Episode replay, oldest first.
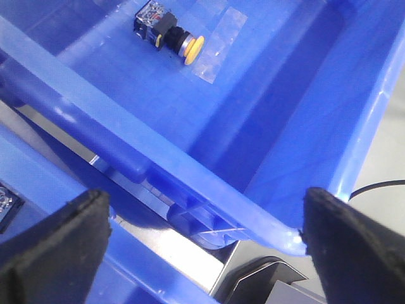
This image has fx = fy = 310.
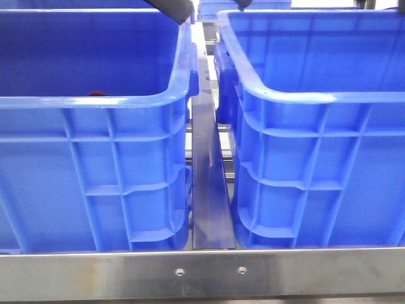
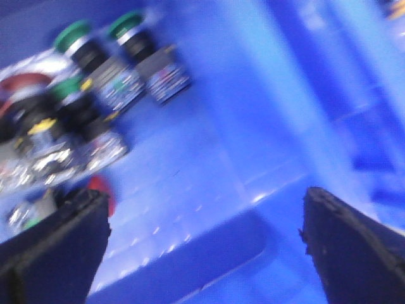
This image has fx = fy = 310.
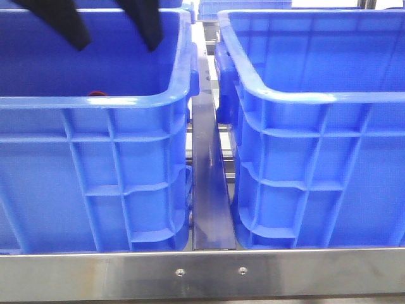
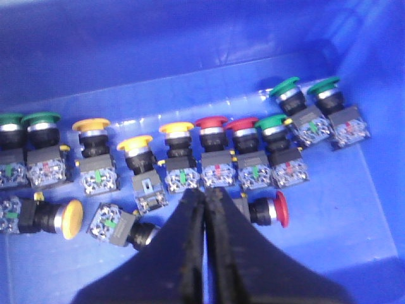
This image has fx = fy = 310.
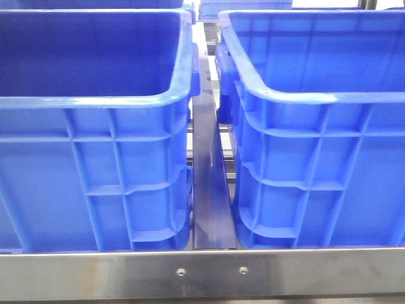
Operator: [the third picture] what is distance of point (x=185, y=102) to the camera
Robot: about 294 millimetres
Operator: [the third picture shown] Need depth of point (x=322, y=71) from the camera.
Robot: about 177 millimetres
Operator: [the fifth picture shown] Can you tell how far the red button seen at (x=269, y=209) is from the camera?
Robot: about 314 millimetres
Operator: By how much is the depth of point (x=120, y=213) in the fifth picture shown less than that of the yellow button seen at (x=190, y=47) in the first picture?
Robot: 59 millimetres
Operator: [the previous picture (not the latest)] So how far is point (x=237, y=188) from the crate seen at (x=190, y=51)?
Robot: about 157 millimetres
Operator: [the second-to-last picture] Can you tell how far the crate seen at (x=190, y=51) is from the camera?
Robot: about 339 millimetres
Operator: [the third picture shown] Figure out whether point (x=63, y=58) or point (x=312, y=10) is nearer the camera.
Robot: point (x=312, y=10)
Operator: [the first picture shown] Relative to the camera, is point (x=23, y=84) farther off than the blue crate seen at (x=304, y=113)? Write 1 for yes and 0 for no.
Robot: 0
